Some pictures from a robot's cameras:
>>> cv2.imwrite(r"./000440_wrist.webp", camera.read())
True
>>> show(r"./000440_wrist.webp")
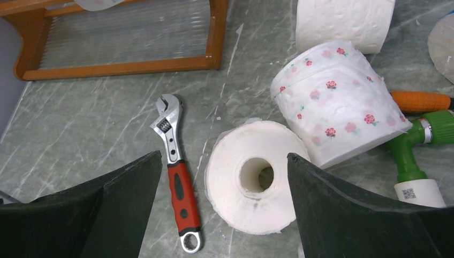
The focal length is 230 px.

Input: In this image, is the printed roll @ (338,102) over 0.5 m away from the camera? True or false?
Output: false
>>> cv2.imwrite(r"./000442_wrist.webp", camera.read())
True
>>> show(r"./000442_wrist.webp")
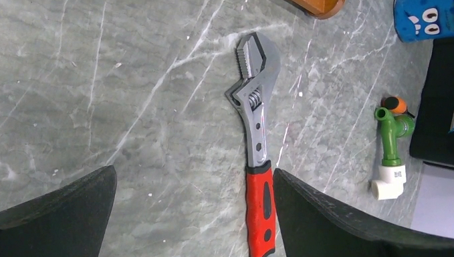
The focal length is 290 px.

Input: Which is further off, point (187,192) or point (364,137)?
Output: point (364,137)
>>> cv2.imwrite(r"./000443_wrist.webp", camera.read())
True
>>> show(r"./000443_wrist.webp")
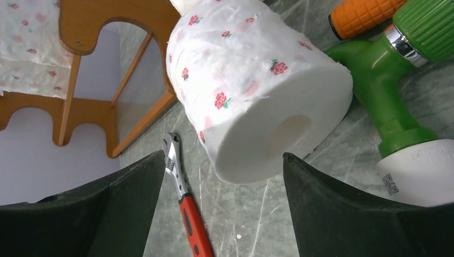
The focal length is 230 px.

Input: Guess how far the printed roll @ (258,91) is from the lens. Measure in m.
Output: ~0.120 m
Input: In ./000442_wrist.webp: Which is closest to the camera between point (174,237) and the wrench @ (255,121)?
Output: point (174,237)
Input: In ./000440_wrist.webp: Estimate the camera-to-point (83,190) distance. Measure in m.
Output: ~0.085 m
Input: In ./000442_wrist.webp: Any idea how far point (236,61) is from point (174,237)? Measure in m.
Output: ~0.164 m
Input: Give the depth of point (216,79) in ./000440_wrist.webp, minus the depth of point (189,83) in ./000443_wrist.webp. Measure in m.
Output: 0.236 m
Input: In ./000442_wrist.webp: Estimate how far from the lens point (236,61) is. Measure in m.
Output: ~0.265 m
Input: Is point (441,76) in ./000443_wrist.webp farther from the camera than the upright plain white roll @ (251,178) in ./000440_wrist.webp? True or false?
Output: false
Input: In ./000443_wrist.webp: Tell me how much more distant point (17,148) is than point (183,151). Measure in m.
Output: ~0.237 m
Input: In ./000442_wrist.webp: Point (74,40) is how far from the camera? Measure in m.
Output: ~0.171 m
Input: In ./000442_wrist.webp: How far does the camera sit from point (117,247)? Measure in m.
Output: ~0.204 m
